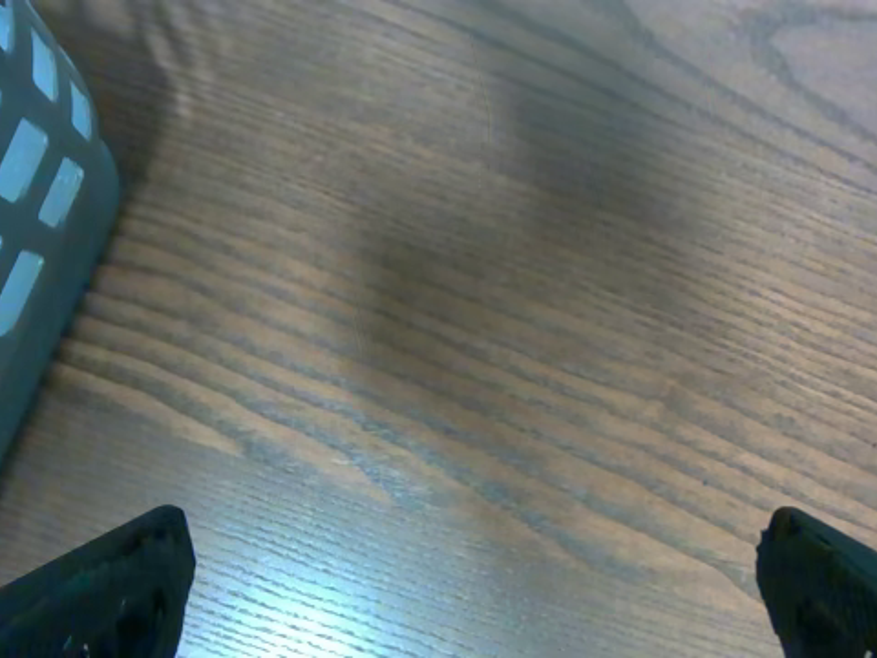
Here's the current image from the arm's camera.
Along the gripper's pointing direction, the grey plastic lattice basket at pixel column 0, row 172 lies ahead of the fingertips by 8.7cm.
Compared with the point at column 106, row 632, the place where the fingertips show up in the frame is higher.
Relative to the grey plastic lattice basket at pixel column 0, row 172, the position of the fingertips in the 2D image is lower.
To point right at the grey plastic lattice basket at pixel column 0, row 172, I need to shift 12.5cm left and 4.1cm up.
